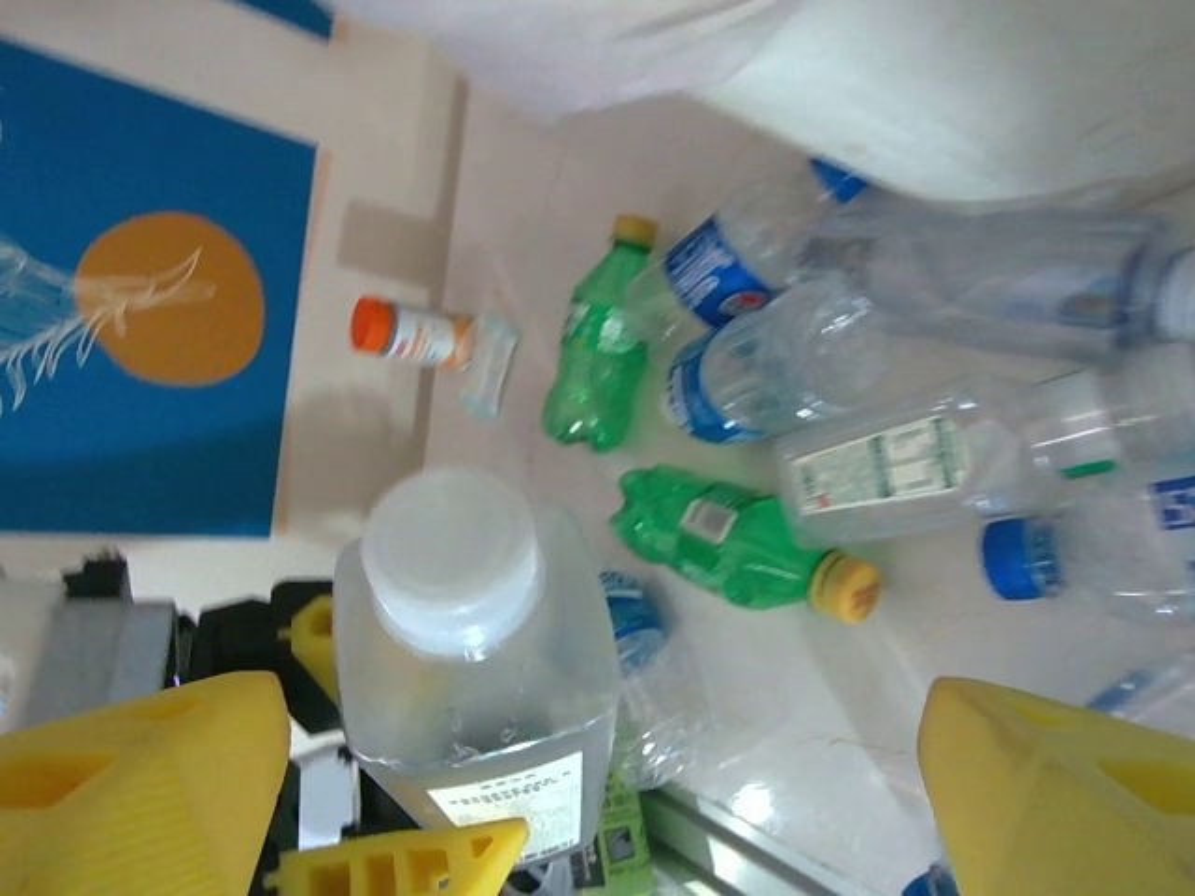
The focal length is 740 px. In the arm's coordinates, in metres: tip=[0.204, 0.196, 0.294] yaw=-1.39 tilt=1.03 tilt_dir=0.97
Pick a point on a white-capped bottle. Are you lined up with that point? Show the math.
White-capped bottle: pixel (984, 447)
Spot straight below the gripper: (1155, 632)
Error right in the image ≈ -0.044 m
Error up in the image ≈ 0.068 m
Image right, in the arm's axes = (cos(yaw), sin(yaw)) = (cos(-1.39), sin(-1.39)) = (0.180, -0.984)
Image up, in the arm's axes = (-sin(yaw), cos(yaw)) = (0.984, 0.180)
Move = error right * image right + error up * image up = -0.044 * (0.180, -0.984) + 0.068 * (0.984, 0.180) = (0.059, 0.056) m
Goal = tip + move = (0.204, 0.196) + (0.059, 0.056) = (0.263, 0.252) m
Length of the move = sqrt(0.059^2 + 0.056^2) = 0.081 m
Lined up (within 0.02 m)? 0.081 >= 0.02, so no
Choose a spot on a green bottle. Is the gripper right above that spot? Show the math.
Green bottle: pixel (604, 353)
Spot straight below the gripper: (1155, 632)
Error right in the image ≈ -0.274 m
Error up in the image ≈ 0.162 m
Image right, in the arm's axes = (cos(yaw), sin(yaw)) = (cos(-1.39), sin(-1.39)) = (0.180, -0.984)
Image up, in the arm's axes = (-sin(yaw), cos(yaw)) = (0.984, 0.180)
Move = error right * image right + error up * image up = -0.274 * (0.180, -0.984) + 0.162 * (0.984, 0.180) = (0.110, 0.299) m
Goal = tip + move = (0.204, 0.196) + (0.110, 0.299) = (0.314, 0.495) m
Length of the move = sqrt(0.110^2 + 0.299^2) = 0.319 m
Lined up (within 0.02 m)? 0.319 >= 0.02, so no
